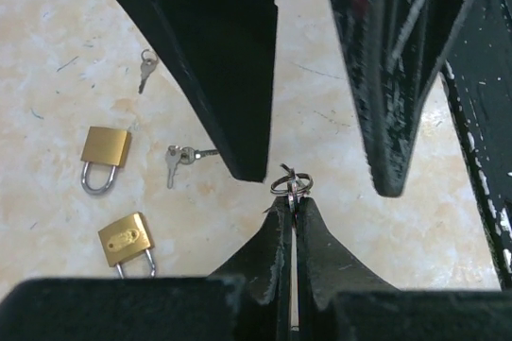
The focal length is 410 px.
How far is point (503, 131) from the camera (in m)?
0.318
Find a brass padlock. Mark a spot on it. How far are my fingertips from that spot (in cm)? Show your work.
Where the fingertips would meet: at (295, 209), depth: about 14.9 cm
Brass padlock: at (107, 145), depth: about 34.4 cm
Ahead = object depth - fingertip depth = 34.4 - 14.9 = 19.5 cm
Right of the fingertips: about -15.9 cm
Down from the fingertips: about -2.8 cm
Total distance = sqrt(ahead^2 + right^2 + down^2) = sqrt(19.5^2 + (-15.9)^2 + (-2.8)^2) = 25.3 cm
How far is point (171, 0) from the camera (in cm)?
11.3
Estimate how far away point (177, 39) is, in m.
0.115
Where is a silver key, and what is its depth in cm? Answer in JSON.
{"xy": [193, 155], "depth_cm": 34.4}
